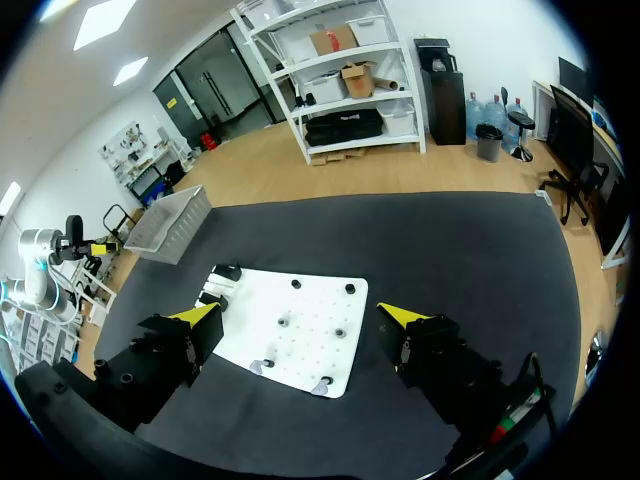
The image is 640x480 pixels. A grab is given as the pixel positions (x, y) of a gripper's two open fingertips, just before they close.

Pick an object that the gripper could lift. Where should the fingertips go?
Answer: [[323, 402], [324, 367]]

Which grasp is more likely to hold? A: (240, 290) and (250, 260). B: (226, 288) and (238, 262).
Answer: B

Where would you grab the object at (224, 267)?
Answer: [[226, 285], [234, 264]]

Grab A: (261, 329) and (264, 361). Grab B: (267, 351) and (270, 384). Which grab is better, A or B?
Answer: B

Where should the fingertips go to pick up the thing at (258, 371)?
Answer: [[262, 390], [268, 344]]

